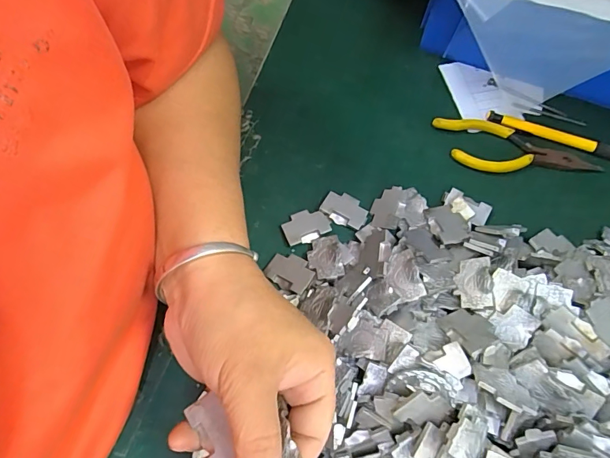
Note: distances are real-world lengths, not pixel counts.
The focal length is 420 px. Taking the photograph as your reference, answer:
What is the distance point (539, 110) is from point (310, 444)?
338mm

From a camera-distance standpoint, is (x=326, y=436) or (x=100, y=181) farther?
(x=326, y=436)

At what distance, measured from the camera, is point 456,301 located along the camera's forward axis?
0.282 metres

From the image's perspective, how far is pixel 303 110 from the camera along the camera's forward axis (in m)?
0.360

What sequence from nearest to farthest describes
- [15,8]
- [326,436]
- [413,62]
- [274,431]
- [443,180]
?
1. [15,8]
2. [274,431]
3. [326,436]
4. [443,180]
5. [413,62]

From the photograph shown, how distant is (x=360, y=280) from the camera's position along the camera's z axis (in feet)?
0.933

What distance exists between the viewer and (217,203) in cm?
22.0

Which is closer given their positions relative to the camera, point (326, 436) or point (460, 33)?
point (326, 436)

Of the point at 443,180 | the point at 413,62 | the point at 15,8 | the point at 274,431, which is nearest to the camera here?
the point at 15,8

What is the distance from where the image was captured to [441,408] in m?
0.222

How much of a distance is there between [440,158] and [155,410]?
0.940 ft

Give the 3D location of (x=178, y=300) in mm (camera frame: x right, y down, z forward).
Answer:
(-63, 35, 207)

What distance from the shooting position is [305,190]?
33.7 cm

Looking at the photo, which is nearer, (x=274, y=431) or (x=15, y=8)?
(x=15, y=8)

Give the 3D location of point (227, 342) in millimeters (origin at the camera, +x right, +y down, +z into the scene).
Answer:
(-33, 49, 179)

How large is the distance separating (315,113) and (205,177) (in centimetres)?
16.5

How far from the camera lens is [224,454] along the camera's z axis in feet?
0.616

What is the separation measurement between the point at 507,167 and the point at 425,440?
231 millimetres

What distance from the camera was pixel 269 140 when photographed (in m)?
0.351

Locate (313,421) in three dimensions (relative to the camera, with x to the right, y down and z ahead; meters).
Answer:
(0.004, 0.090, 0.195)

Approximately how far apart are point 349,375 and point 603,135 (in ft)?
0.998

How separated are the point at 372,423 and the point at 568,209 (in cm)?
24.1

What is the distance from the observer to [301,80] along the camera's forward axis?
0.376 metres
